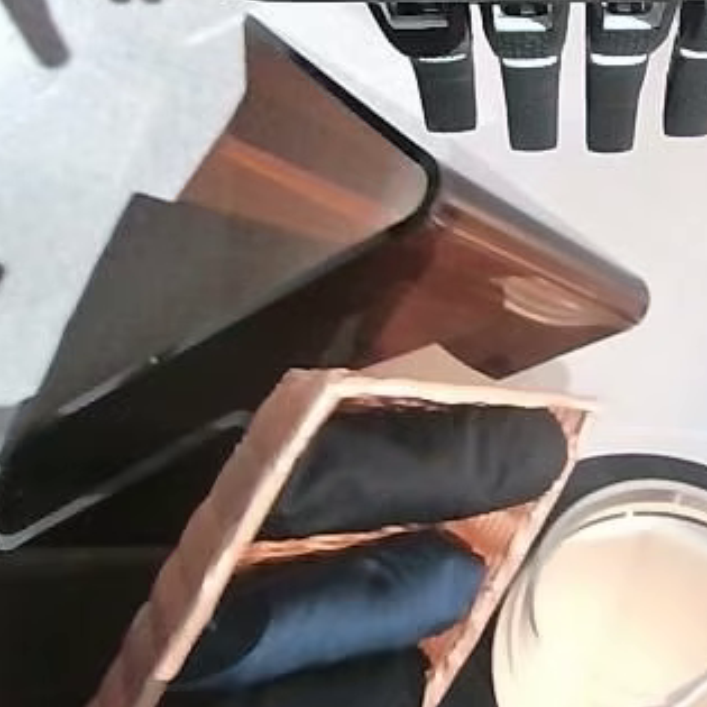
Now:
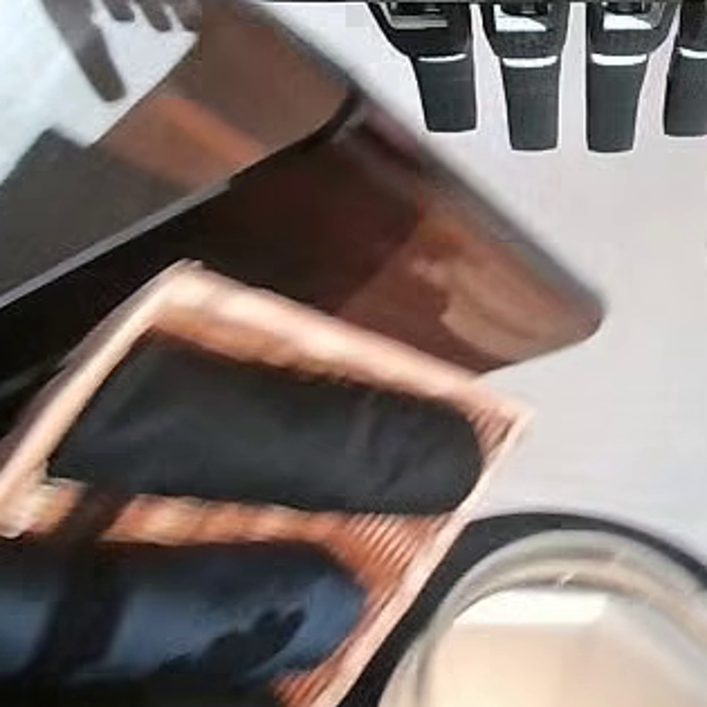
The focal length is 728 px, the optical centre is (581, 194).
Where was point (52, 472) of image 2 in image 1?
[263, 532]
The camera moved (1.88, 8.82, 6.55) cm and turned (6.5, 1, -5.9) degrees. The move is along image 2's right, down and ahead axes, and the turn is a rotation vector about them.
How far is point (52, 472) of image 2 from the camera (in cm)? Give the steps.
In image 1: (263, 532)
Lens distortion: small
Without the rotation = (263, 532) rotated by (-6.5, -1, 5.9) degrees = (188, 603)
Shift in x = 188 - 52 = 136 px
Pixels from centre = 188 - 581 = -393 px
Depth = (focal length × move right - pixels from centre × move ahead) / shift = (728 × 1.88 - (-393) × 6.55) / 136 = (1368.64 - (-2574.15)) / 136 = 3942.79 / 136 = 29.0 cm
